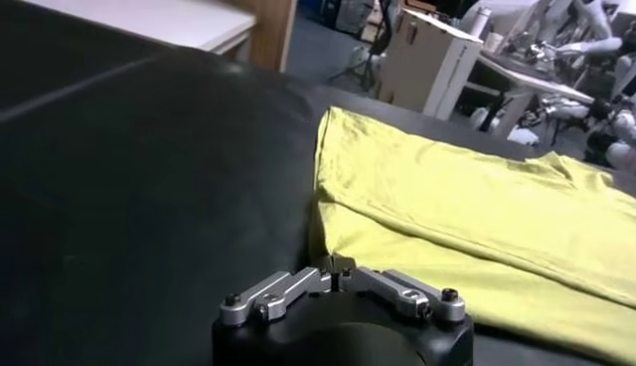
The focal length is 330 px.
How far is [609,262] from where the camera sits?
335mm

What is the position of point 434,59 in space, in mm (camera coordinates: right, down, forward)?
(423, -452, 1177)

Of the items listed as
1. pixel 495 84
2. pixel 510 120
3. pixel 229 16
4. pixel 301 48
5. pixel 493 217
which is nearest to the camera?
pixel 493 217

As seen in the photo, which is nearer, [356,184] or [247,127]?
[356,184]

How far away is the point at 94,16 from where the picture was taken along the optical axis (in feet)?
1.971

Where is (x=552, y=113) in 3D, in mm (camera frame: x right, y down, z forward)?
(1433, -429, 1979)

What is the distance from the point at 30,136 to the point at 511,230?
1.509ft

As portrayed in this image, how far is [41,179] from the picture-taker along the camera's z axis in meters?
0.241

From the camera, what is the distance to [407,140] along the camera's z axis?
451mm

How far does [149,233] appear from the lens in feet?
0.748

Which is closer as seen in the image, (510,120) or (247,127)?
(247,127)

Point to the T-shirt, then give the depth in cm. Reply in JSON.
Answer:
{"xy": [477, 220], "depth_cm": 33.7}

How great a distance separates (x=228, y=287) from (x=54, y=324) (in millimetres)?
89

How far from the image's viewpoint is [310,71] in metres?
3.476

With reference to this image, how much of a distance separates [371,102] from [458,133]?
15.8cm

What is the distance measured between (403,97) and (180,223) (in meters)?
1.333

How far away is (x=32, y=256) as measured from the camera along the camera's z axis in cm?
19.1

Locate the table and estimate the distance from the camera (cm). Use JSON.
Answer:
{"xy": [150, 179], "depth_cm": 27.2}

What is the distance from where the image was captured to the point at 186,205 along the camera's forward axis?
25.9 centimetres
